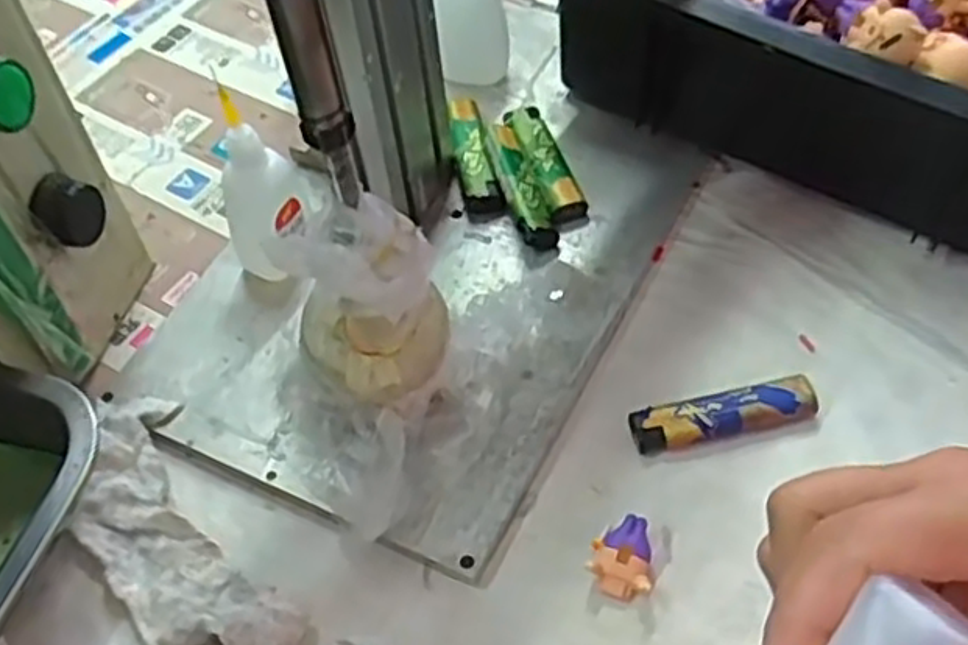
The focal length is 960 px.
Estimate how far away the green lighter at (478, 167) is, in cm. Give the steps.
Edge pixels: (454, 98), (490, 220)
Real size ≈ 6.8 cm
Size in the image = √((490 - 454)² + (220 - 98)²) = 127 px
Depth = focal length · real size / size in the image = 960 · 6.8 / 127 = 51.4 cm
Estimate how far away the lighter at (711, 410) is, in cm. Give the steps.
Edge pixels: (631, 436), (817, 395)
Real size ≈ 8.4 cm
Size in the image = √((817 - 631)² + (436 - 395)²) = 190 px
Depth = focal length · real size / size in the image = 960 · 8.4 / 190 = 42.4 cm
